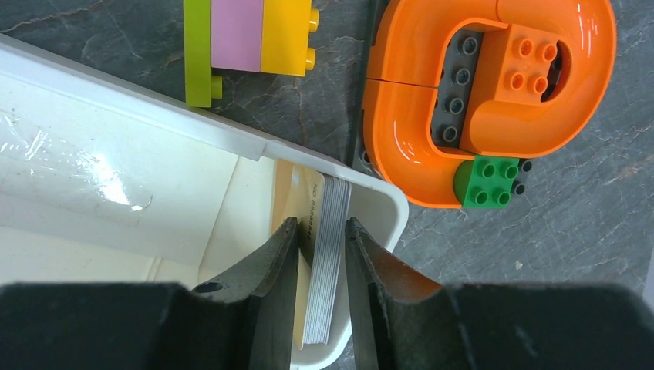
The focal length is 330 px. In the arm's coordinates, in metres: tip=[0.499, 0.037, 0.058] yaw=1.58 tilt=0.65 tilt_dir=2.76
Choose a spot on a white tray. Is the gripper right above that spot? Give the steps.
White tray: at (137, 175)
Where the gripper would land: (321, 223)
Gap right in the picture ≈ -0.083 m
Gap up in the picture ≈ 0.017 m
Picture right, in the arm's axes = (cos(yaw), sin(yaw)) = (cos(1.58), sin(1.58)) = (-0.009, 1.000)
Picture up, in the arm's axes = (-sin(yaw), cos(yaw)) = (-1.000, -0.009)
Move = gap right · picture right + gap up · picture up = -0.083 · (-0.009, 1.000) + 0.017 · (-1.000, -0.009) = (-0.016, -0.083) m
Goal = tip + move = (0.499, 0.037) + (-0.016, -0.083) = (0.483, -0.046) m
Length of the move = √((-0.016)² + (-0.083)²) = 0.085 m
Lined up (within 0.02 m)? 0.085 ≥ 0.02, so no
